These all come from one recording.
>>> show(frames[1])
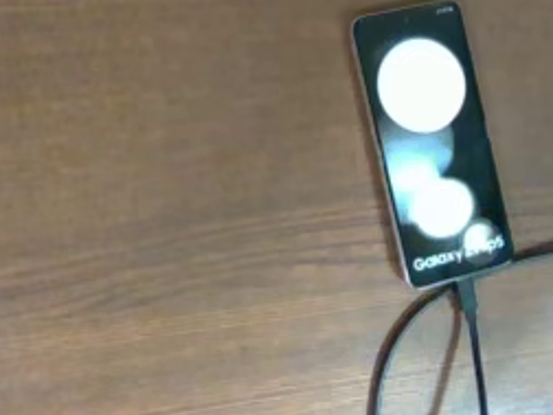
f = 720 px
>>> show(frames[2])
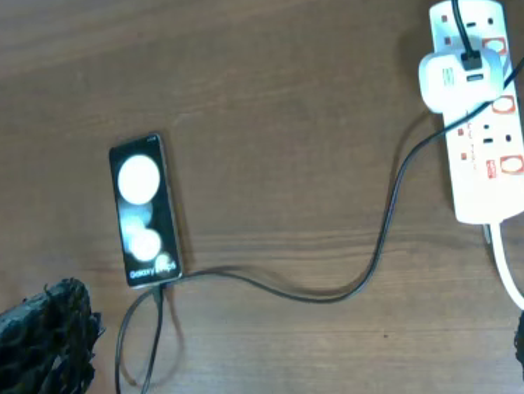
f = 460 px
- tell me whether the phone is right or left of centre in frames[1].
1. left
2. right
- 2.
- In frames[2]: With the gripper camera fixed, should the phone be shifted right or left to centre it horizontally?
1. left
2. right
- 2.
